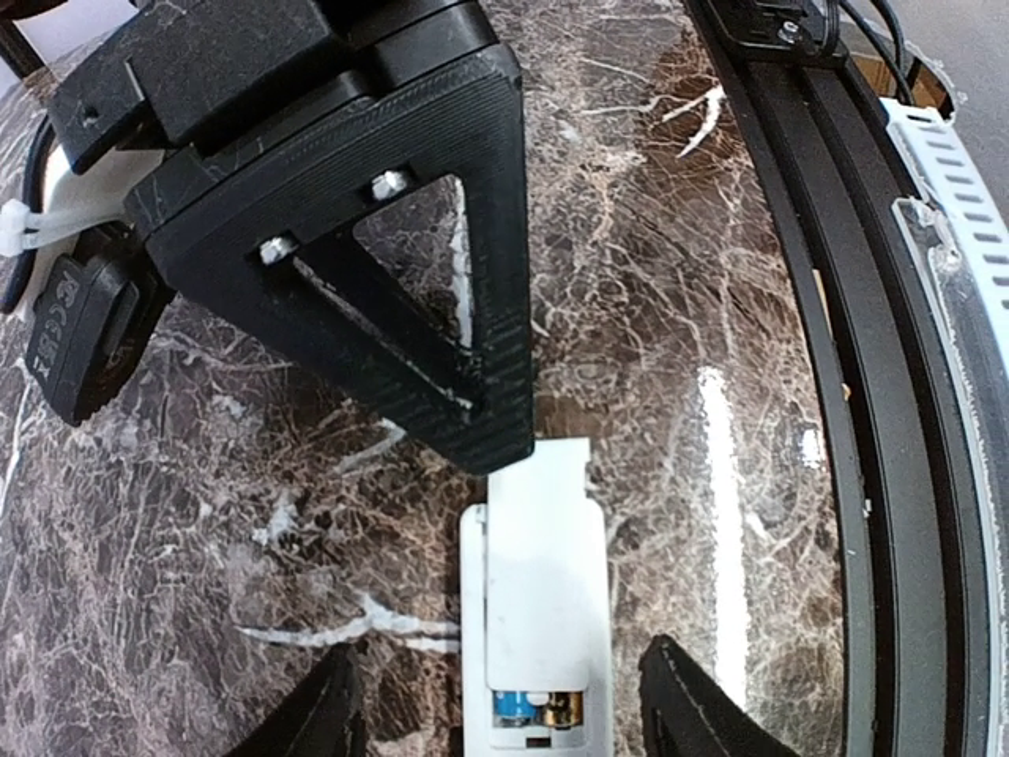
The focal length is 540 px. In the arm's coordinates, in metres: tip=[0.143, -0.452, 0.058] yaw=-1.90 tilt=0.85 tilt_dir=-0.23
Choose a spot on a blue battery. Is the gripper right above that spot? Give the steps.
Blue battery: at (513, 705)
Going straight down, the gripper lands at: (515, 657)
Gap right in the picture ≈ -0.001 m
Gap up in the picture ≈ -0.012 m
Picture right, in the arm's axes = (cos(yaw), sin(yaw)) = (cos(-1.90), sin(-1.90)) = (-0.323, -0.946)
Picture up, in the arm's axes = (-sin(yaw), cos(yaw)) = (0.946, -0.323)
Move = gap right × picture right + gap up × picture up = -0.001 × (-0.323, -0.946) + (-0.012) × (0.946, -0.323) = (-0.011, 0.005) m
Goal = tip + move = (0.143, -0.452) + (-0.011, 0.005) = (0.132, -0.447) m
Length of the move = √((-0.011)² + 0.005²) = 0.012 m
Lined up (within 0.02 m)? 0.012 < 0.02, so yes
